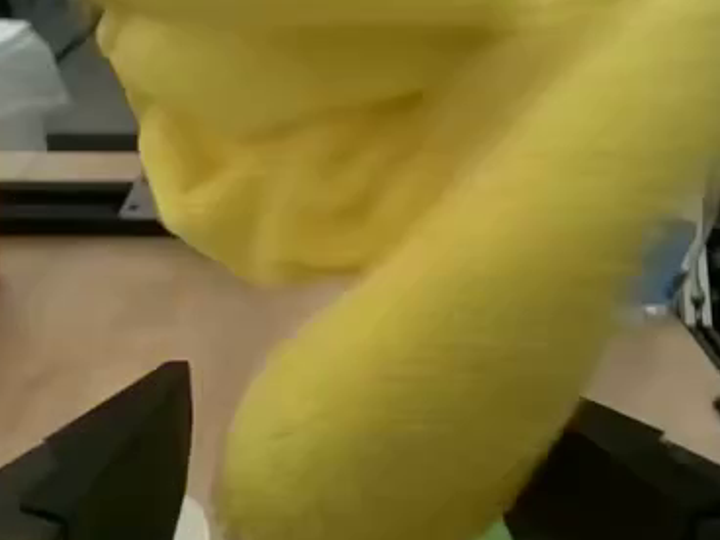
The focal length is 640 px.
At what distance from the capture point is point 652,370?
1.477ft

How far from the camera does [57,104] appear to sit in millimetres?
2024

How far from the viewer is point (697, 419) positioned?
1.361 ft

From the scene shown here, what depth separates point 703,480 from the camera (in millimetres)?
70

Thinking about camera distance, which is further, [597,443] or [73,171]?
[73,171]

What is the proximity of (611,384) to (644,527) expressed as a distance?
1.294 ft

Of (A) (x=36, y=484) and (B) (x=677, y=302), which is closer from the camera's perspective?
(A) (x=36, y=484)

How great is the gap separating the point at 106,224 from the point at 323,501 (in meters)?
0.52

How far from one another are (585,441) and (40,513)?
2.40 inches

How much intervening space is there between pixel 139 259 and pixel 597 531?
1.626ft

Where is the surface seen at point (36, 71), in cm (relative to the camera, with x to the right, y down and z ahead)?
(-104.8, -64.6, 194.2)

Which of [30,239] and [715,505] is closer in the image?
[715,505]

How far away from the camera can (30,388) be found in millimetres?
386

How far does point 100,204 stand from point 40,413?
0.809 feet

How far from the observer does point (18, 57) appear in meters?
1.89

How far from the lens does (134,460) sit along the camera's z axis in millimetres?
72

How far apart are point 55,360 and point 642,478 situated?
1.375 feet

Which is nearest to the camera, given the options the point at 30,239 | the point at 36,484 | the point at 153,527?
the point at 36,484

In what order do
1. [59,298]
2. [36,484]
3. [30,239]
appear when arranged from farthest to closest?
[30,239], [59,298], [36,484]

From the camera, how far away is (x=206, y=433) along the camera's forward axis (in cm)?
37.0

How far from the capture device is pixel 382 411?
0.07 meters

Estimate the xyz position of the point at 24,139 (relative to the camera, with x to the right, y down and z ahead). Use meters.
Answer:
(-1.137, -0.444, 2.023)

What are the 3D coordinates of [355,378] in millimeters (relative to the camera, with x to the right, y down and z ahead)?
(-1, 12, 67)
